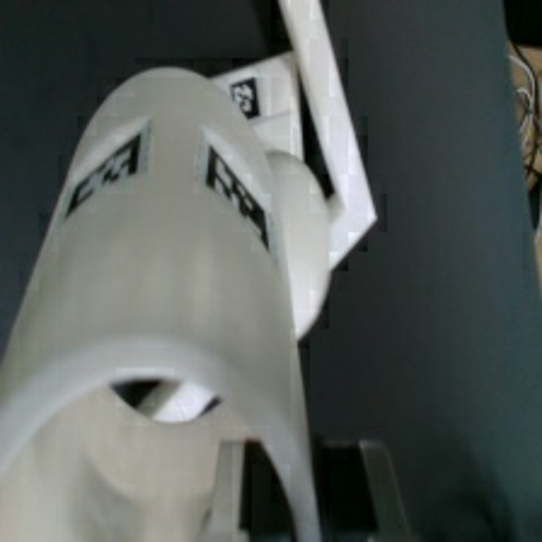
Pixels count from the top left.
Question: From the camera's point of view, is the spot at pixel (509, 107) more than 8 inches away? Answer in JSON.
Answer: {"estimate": true}

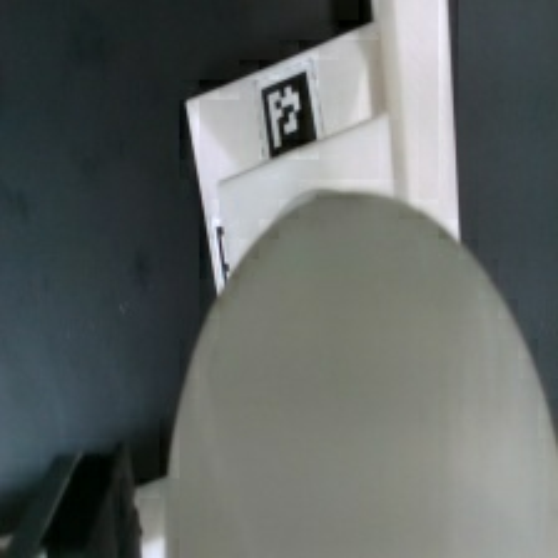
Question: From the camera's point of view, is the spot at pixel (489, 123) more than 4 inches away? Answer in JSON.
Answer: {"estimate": true}

